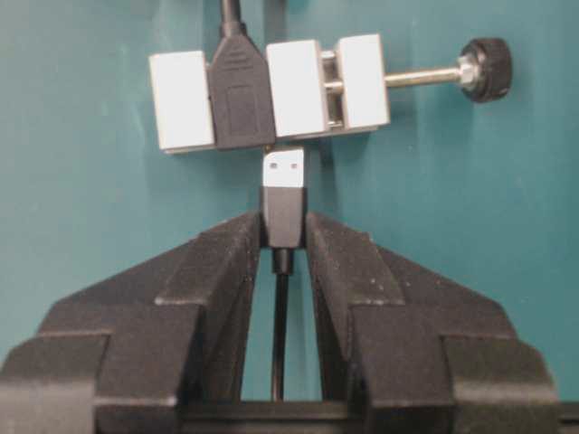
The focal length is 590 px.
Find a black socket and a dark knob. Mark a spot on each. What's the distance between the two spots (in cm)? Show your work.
Black socket: at (241, 98), depth ≈ 16.4 cm
Dark knob: at (485, 70), depth ≈ 17.3 cm
Difference across the image ≈ 7.2 cm
Depth difference = 17.3 - 16.4 = 0.9 cm
Straight-line distance = sqrt(difference across the image^2 + depth difference^2) = sqrt(7.2^2 + 0.9^2) = 7.3 cm
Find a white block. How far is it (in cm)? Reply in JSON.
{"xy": [298, 86], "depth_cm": 16.5}
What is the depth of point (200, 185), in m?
0.184
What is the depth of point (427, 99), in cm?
19.3
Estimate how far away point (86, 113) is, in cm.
17.8
